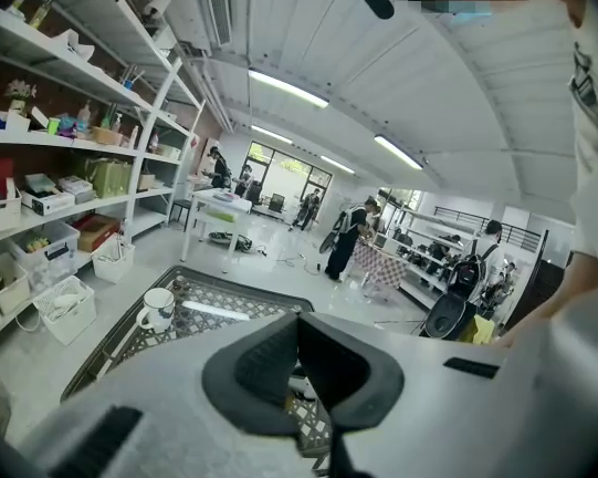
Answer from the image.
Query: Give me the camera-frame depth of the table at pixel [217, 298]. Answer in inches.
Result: approx. 21.8 inches
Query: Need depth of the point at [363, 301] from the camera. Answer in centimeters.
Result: approx. 242.0 centimeters
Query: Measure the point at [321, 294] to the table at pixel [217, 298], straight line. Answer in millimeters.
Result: approx. 1838 millimeters
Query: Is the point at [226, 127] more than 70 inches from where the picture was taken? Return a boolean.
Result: true
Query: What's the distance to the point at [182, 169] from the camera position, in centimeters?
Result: approx. 220.7 centimeters
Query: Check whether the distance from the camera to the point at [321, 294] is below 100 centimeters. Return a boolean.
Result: false
